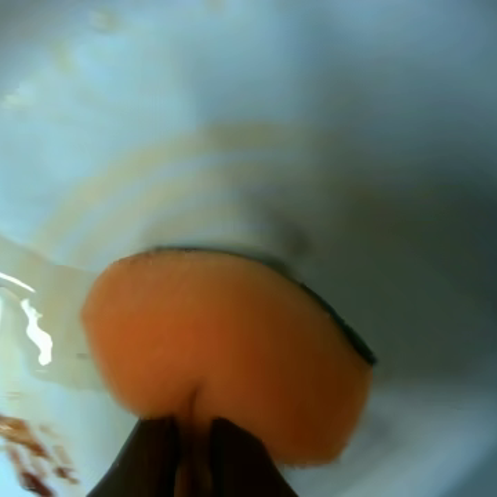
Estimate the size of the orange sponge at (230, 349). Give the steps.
True size ≈ 6.8 cm
Edges: (86, 302), (367, 394)
Size in the image = sqrt((367 - 86)^2 + (394 - 302)^2) = 296 px
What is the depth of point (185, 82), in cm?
8.2
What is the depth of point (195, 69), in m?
0.081
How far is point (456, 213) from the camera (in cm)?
9.2
